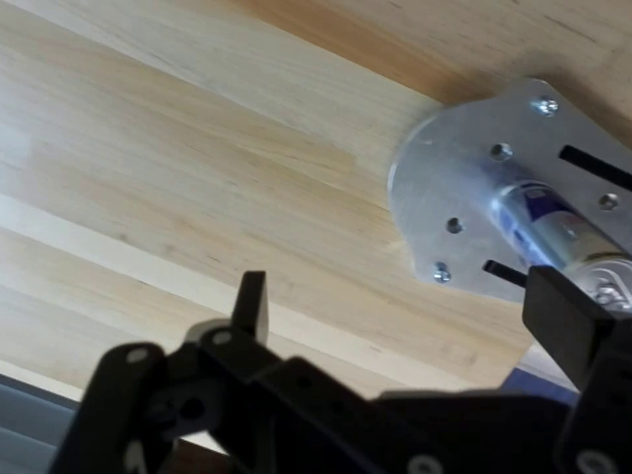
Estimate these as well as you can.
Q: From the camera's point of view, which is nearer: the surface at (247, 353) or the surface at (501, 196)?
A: surface at (247, 353)
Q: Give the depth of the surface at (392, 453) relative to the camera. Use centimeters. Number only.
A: 7.2
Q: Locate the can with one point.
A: (552, 224)
